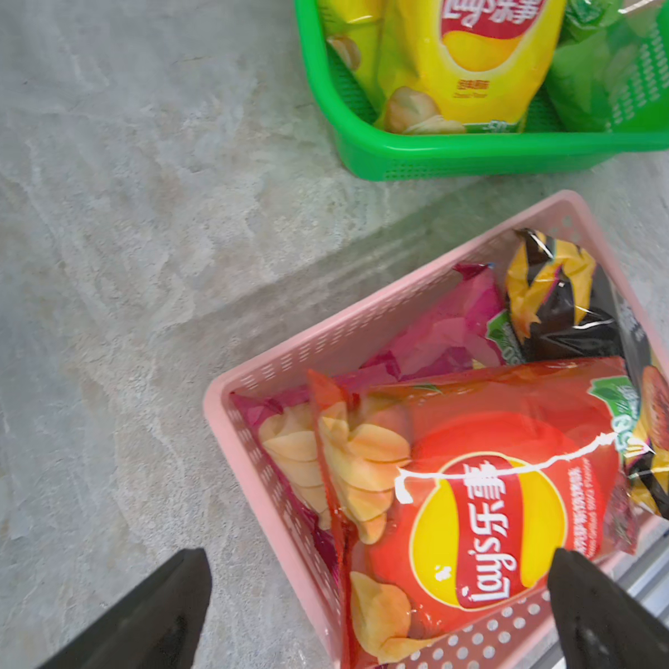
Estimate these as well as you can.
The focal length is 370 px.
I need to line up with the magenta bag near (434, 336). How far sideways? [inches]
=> 1.5 inches right.
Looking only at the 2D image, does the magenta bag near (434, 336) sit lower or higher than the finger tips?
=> Higher.
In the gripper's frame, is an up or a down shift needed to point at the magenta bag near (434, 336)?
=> Down.
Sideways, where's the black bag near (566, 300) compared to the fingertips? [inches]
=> 4.8 inches right.
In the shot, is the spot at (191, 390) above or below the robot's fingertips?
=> Above.
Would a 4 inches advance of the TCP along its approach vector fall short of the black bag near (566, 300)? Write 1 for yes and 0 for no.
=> 1
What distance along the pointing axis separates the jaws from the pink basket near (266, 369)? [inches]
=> 6.3 inches.
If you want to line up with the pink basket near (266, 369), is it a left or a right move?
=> Left.
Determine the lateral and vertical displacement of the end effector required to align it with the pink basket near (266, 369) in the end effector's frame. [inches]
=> 3.1 inches left, then 1.6 inches down.
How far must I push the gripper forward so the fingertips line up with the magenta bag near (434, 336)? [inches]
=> 7.1 inches.
